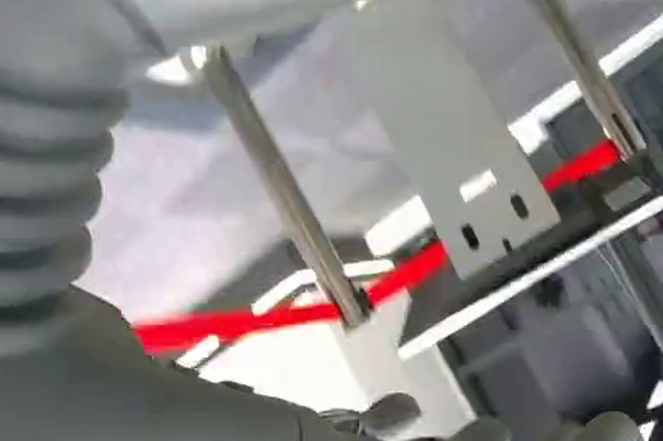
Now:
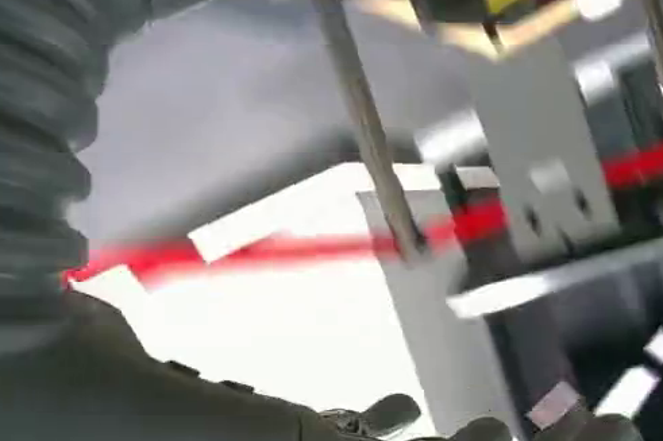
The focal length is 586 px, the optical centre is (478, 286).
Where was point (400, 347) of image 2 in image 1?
hidden
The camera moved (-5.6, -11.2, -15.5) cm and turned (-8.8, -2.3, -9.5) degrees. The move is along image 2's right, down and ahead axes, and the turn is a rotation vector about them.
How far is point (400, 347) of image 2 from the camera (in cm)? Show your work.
Match in image 1: hidden, so can't triangulate
Depth ≈ 340.4 cm
